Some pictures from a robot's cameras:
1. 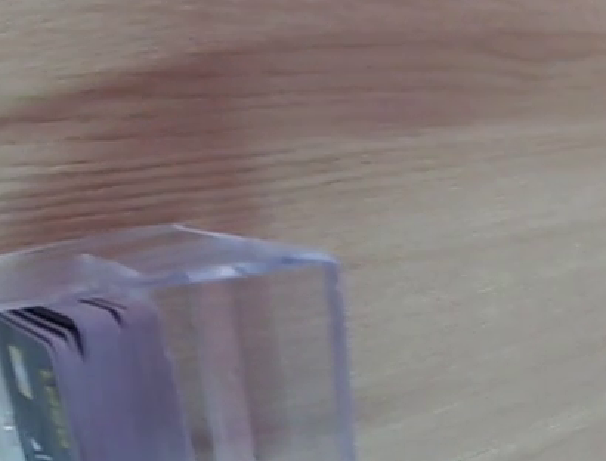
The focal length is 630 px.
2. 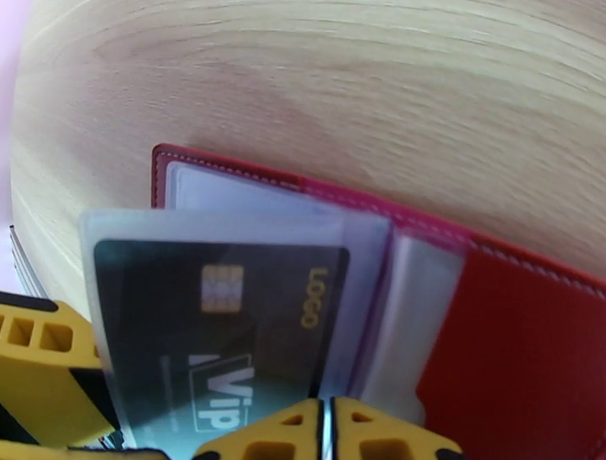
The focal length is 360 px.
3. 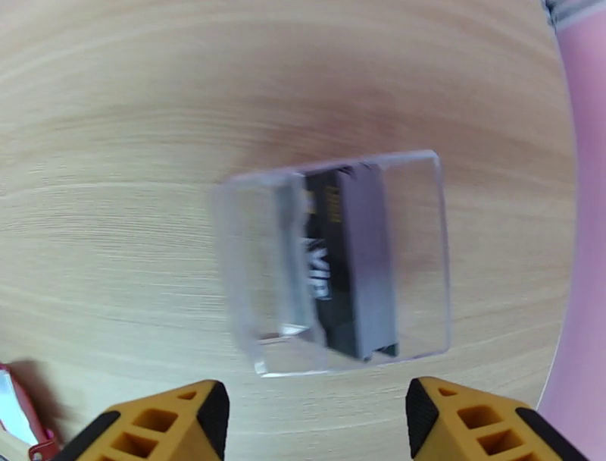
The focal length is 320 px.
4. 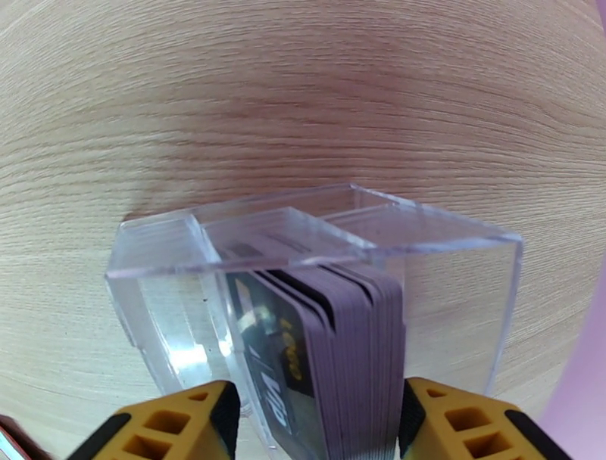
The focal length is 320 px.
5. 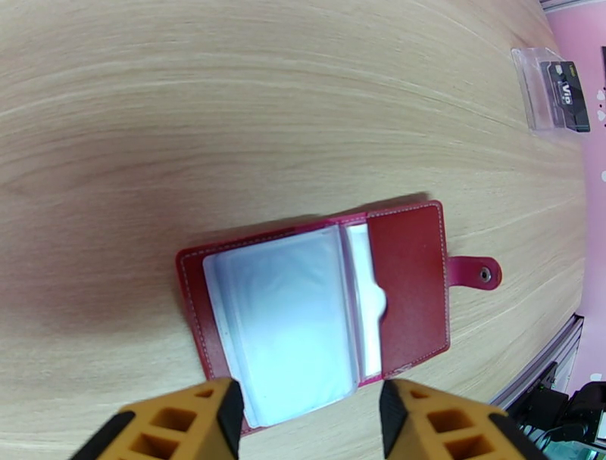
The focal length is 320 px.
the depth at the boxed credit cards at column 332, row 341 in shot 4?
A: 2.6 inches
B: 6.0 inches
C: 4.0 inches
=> A
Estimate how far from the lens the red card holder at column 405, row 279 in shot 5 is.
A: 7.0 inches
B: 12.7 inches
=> A
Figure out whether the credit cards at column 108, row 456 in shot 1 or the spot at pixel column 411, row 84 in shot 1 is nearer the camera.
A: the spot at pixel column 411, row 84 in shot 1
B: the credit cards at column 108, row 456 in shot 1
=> B
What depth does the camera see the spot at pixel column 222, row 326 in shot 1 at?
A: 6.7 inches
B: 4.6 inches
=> A
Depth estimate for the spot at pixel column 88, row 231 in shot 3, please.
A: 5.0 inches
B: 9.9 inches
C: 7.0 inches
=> C
